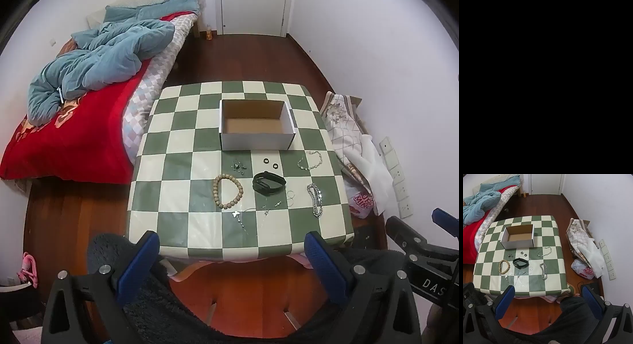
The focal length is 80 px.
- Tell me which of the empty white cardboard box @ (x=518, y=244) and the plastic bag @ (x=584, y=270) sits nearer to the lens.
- The empty white cardboard box.
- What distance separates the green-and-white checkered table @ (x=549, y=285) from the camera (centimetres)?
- 37.5 cm.
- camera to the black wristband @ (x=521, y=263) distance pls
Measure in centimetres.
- 41.3 cm.
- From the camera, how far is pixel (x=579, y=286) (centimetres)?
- 82.0 cm.
